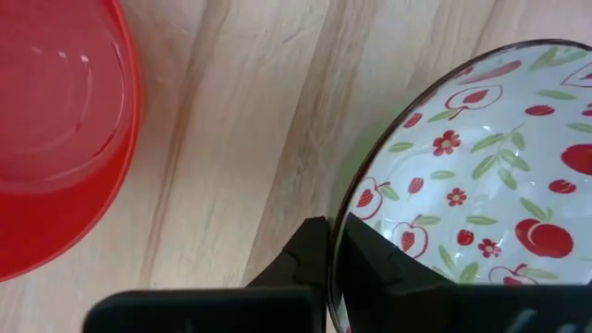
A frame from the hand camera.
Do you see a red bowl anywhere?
yes
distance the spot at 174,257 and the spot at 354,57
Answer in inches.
4.7 inches
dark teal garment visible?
no
